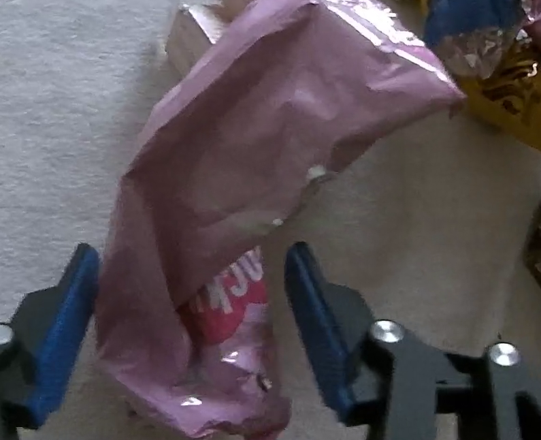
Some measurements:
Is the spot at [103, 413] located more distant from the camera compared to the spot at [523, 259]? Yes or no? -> no
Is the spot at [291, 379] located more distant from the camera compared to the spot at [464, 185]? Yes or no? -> no
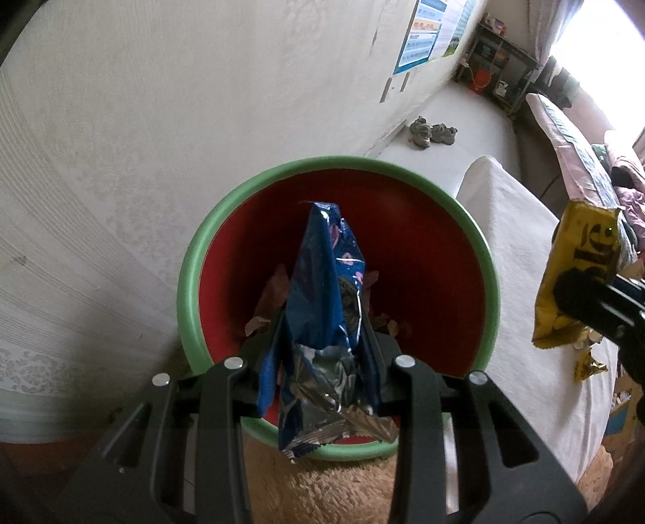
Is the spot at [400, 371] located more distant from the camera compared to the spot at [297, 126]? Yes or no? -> no
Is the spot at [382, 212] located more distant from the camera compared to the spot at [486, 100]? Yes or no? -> no
